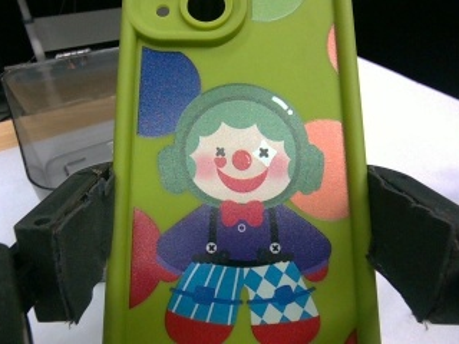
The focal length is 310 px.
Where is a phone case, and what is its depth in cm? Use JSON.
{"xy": [238, 268], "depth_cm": 8.0}
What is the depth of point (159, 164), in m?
0.085
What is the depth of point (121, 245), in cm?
8.0
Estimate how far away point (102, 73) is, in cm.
30.9
